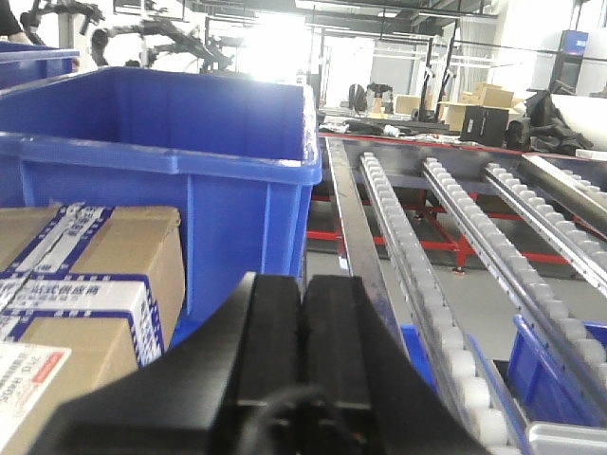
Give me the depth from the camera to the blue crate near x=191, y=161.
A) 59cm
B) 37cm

B

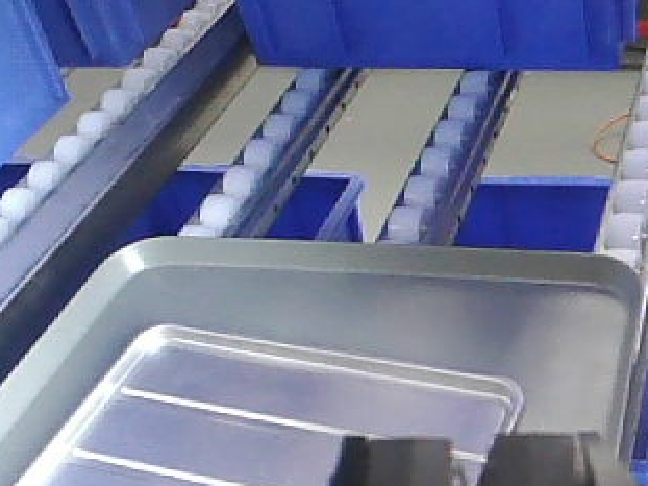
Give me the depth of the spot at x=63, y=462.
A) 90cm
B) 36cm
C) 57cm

C

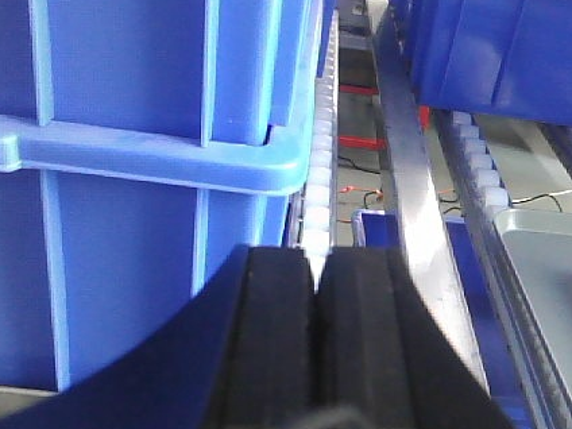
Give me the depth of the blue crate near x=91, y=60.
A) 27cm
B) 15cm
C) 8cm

A

